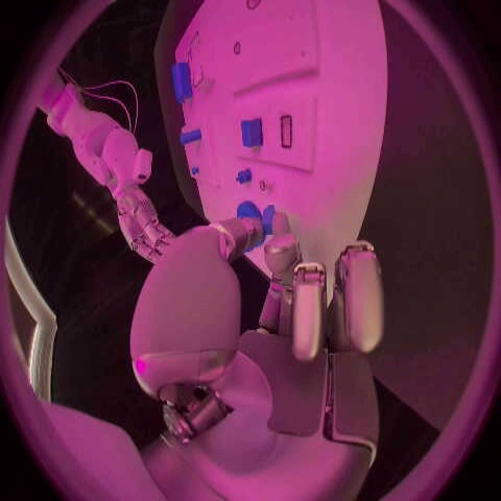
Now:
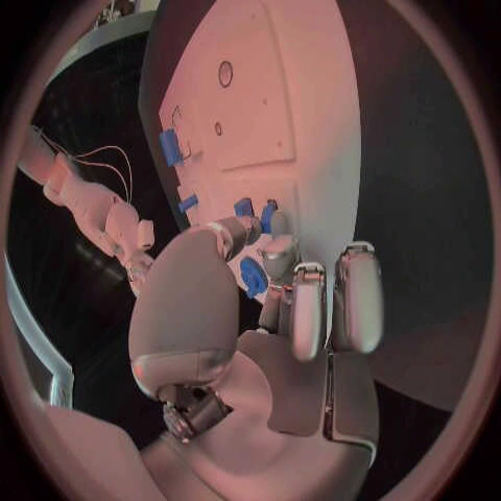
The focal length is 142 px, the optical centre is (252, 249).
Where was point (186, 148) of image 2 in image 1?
[198, 74]
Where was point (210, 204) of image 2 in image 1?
[214, 137]
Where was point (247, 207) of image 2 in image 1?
[257, 126]
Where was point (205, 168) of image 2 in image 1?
[215, 96]
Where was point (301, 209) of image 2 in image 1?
[320, 128]
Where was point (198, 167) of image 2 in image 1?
[208, 97]
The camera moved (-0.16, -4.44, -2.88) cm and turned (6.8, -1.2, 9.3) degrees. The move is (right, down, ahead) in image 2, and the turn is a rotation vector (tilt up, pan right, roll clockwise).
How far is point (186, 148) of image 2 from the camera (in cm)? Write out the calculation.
Match in image 1: (198, 74)
Lens distortion: too large to triangulate
Depth ~ 18.4 cm
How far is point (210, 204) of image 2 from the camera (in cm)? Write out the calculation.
Match in image 1: (214, 137)
Lens distortion: too large to triangulate
Depth ~ 24.4 cm
